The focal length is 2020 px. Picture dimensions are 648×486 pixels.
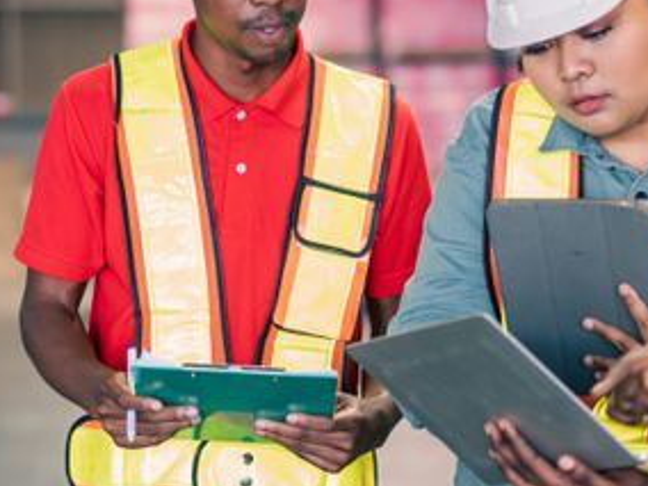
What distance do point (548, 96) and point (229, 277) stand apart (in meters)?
0.70

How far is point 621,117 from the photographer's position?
2.53 metres

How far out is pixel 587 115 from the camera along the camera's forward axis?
2.52m

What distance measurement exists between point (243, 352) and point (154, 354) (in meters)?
0.21

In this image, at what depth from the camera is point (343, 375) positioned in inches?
123

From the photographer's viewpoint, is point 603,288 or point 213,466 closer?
point 603,288

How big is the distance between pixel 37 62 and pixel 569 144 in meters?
19.5

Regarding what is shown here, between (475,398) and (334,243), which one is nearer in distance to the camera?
(475,398)

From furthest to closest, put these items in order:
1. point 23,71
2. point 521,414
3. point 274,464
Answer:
1. point 23,71
2. point 274,464
3. point 521,414

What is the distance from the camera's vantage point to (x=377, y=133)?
3113mm

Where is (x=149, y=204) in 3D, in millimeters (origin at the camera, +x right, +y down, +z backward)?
(-261, -58, -3038)

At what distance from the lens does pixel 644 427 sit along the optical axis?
2.50 m

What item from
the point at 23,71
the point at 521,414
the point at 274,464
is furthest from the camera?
the point at 23,71

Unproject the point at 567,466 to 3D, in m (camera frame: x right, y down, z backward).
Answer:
(0.27, 0.25, -2.25)

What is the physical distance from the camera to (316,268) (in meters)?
3.04

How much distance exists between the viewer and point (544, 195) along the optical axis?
2585 millimetres

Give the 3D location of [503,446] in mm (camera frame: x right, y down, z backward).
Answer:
(204, 232, -2305)

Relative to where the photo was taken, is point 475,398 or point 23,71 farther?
point 23,71

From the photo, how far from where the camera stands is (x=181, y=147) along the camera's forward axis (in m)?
3.07

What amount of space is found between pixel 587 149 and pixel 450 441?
0.43 metres

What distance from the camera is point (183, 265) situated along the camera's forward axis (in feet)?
9.92

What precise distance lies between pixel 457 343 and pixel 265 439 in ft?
2.55

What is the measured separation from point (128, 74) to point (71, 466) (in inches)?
23.7
